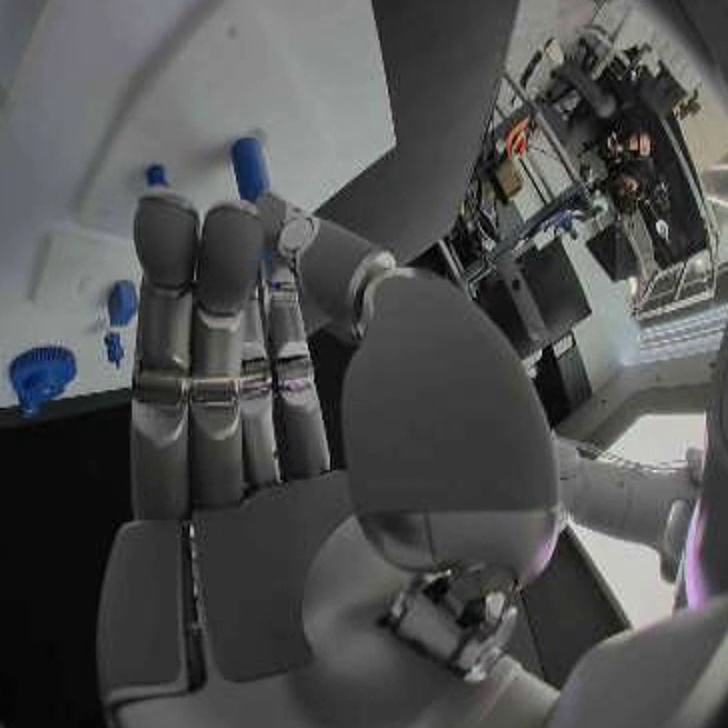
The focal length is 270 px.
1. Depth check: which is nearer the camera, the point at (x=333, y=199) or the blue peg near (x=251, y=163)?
blue peg near (x=251, y=163)
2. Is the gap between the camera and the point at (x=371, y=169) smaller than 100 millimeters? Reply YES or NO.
NO
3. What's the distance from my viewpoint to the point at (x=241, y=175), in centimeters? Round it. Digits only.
10
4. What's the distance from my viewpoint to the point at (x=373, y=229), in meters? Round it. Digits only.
0.33
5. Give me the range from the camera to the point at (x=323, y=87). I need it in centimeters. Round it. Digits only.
11
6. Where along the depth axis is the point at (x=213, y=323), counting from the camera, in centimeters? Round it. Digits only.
7
